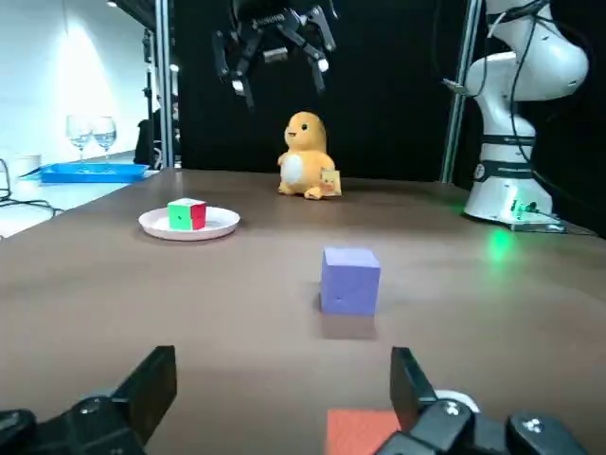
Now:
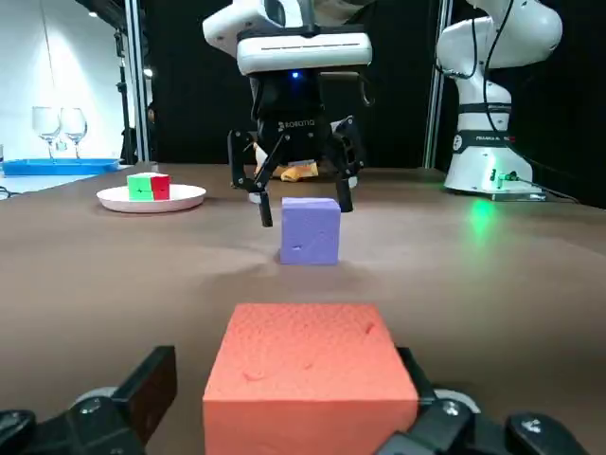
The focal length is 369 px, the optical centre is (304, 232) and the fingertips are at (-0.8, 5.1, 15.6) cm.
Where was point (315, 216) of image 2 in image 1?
[357, 272]
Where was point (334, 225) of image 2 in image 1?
[374, 281]
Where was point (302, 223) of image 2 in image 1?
[344, 278]
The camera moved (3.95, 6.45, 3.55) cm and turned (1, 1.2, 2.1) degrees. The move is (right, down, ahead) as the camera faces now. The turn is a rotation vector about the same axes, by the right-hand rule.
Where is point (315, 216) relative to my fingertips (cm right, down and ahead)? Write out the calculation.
Match in image 1: (357, 272)
Lens distortion: small
Corrected for the turn = (357, 272) rotated by (-1, -1.2, -2.1) degrees = (351, 277)
Shift in y = 277 − 216 = 61 px
Pixels from centre = 277 − 232 = 45 px
Depth = (focal length × move down − pixels from centre × move ahead) / shift = (369 × 6.45 − 45 × 3.55) / 61 = (2380.05 − 159.75) / 61 = 2220.3 / 61 = 36.4 cm
Right of the camera = (x − centre x) × depth / focal length = (315 − 304) × 36.4 / 369 = 1.1 cm
Down from the camera = (y − centre y) × depth / focal length = (216 − 232) × 36.4 / 369 = -1.6 cm
Offset = (right, down, depth) − fingertips = (1.1, -1.6, 36.4) − (-0.8, 5.1, 15.6) = (1.9, -6.7, 20.8) cm
If I closed now, would that point be between the fingertips? no
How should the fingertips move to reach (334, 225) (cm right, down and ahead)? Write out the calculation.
Match in image 1: (374, 281)
Lens distortion: small
Corrected for the turn = (374, 281) rotated by (-1, -1.2, -2.1) degrees = (368, 285)
Shift in y = 285 − 225 = 60 px
Pixels from centre = 285 − 232 = 53 px
Depth = (focal length × move down − pixels from centre × move ahead) / shift = (369 × 6.45 − 53 × 3.55) / 60 = (2380.05 − 188.15) / 60 = 2191.9 / 60 = 36.5 cm
Right of the camera = (x − centre x) × depth / focal length = (334 − 304) × 36.5 / 369 = 3.0 cm
Down from the camera = (y − centre y) × depth / focal length = (225 − 232) × 36.5 / 369 = -0.7 cm
Offset = (right, down, depth) − fingertips = (3.0, -0.7, 36.5) − (-0.8, 5.1, 15.6) = (3.8, -5.8, 20.9) cm
If I closed now, would that point be between the fingertips? no
